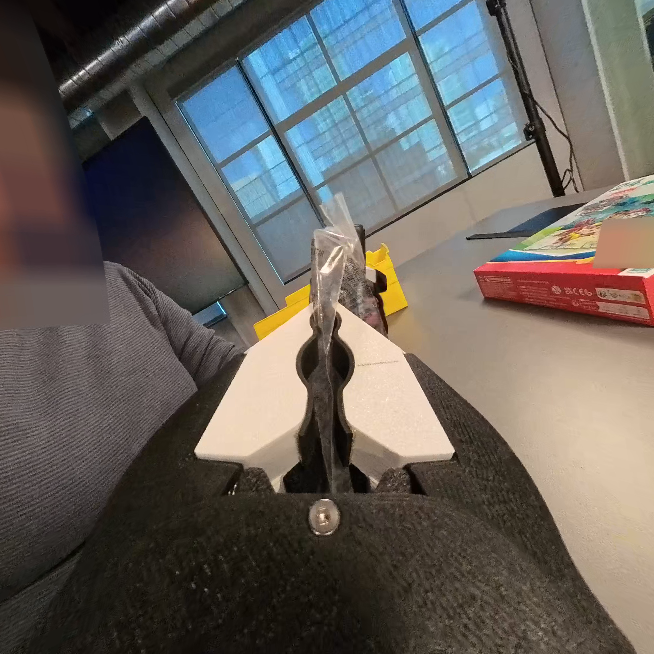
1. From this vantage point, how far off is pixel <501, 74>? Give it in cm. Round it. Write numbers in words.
Two hundred sixty-one centimetres
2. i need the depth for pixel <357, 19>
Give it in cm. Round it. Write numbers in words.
Two hundred fifty-four centimetres
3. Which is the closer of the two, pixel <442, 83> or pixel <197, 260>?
Pixel <197, 260>
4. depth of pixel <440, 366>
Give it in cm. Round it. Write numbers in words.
Twenty-seven centimetres
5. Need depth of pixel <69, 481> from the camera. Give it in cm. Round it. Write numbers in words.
Twenty-four centimetres
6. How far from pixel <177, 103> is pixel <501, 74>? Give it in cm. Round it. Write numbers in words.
Three hundred fourteen centimetres
